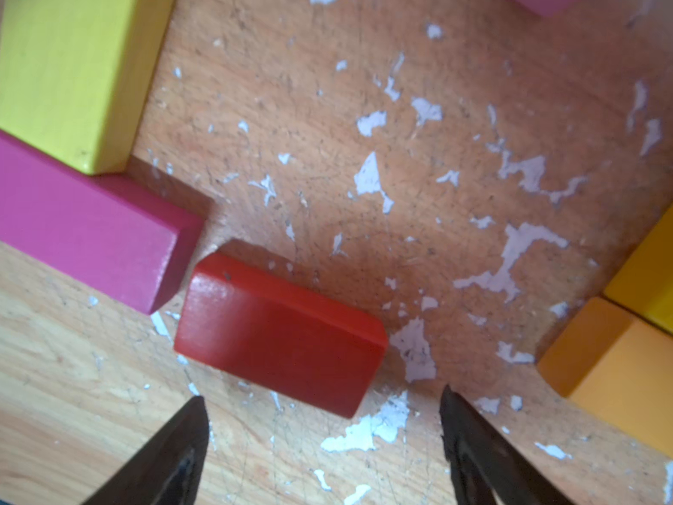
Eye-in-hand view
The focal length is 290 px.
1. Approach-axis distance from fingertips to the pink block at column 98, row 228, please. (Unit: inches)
0.4 inches.
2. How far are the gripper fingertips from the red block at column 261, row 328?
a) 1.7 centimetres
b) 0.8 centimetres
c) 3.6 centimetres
c
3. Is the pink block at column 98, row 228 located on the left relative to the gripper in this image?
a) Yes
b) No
a
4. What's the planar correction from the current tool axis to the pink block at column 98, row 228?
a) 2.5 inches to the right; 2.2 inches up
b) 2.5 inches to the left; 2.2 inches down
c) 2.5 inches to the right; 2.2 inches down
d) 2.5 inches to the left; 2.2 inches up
d
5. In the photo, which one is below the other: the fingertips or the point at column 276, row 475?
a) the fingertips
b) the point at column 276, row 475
b
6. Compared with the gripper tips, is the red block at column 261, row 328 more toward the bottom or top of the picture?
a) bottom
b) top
b
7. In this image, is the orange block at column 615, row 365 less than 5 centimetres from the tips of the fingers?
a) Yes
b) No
b
